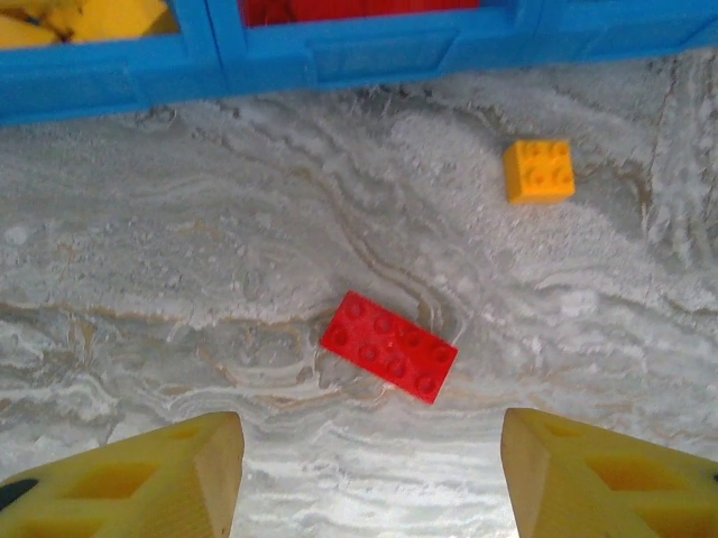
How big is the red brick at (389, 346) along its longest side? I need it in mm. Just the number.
64

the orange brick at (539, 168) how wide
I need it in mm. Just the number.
38

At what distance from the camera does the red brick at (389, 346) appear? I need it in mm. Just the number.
218

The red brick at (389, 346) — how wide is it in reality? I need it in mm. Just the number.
31

